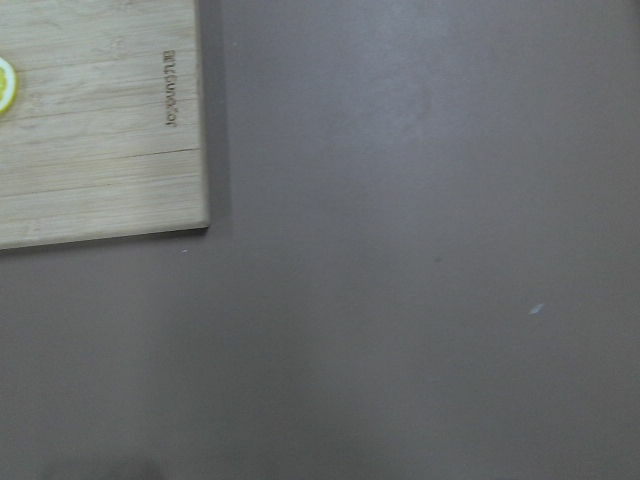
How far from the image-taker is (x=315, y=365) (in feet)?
1.221

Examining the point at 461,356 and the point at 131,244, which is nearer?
the point at 461,356

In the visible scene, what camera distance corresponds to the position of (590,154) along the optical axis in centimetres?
38.4

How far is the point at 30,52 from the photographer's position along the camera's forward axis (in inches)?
16.10

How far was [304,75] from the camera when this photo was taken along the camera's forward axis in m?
0.408

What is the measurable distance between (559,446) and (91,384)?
375mm

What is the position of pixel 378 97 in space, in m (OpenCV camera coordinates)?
(0.050, -0.122, 0.402)

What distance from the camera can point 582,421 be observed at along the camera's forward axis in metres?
0.355

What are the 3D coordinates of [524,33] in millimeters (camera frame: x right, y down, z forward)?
(177, -179, 402)

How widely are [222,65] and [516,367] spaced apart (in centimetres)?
35.6

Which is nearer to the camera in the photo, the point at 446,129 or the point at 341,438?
the point at 341,438

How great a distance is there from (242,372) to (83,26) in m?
0.334

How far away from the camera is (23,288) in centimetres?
39.4

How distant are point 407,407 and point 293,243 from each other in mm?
160

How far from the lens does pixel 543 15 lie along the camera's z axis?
404mm

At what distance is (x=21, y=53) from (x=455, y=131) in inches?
15.28

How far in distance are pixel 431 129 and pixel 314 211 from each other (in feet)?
0.401

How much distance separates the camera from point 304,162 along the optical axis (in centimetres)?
39.7

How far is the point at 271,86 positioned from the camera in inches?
16.05

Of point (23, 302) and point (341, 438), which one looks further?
point (23, 302)

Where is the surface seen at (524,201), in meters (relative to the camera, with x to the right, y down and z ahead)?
(0.168, -0.031, 0.382)
